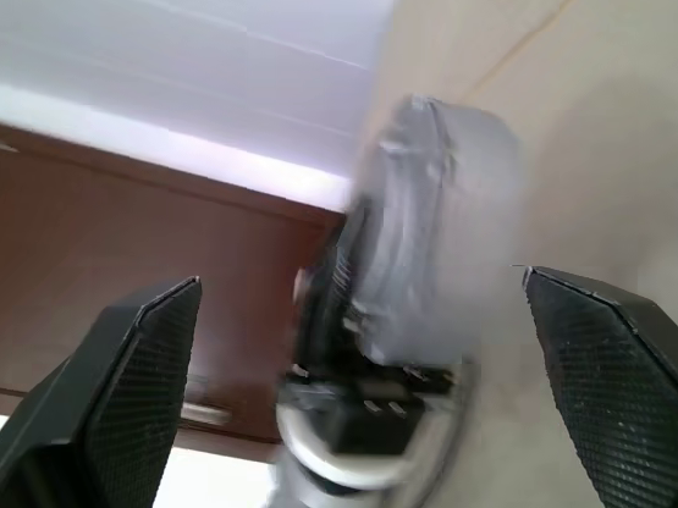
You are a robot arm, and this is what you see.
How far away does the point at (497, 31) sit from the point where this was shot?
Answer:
approximately 14.0 inches
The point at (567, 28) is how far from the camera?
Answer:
approximately 10.5 inches
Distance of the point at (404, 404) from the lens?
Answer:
approximately 6.6 inches
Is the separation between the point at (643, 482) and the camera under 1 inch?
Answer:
no
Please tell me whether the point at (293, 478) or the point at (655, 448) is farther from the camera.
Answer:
the point at (293, 478)
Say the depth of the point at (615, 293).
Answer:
approximately 3.2 inches
